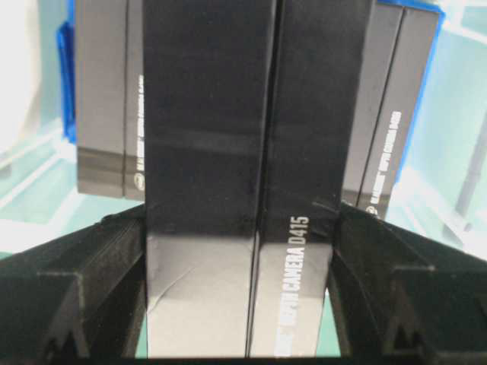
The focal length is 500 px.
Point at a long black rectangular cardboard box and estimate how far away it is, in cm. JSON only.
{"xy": [208, 49], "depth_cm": 10.9}
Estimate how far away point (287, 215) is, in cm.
12.9
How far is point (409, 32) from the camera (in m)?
0.282
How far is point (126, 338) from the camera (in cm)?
11.9
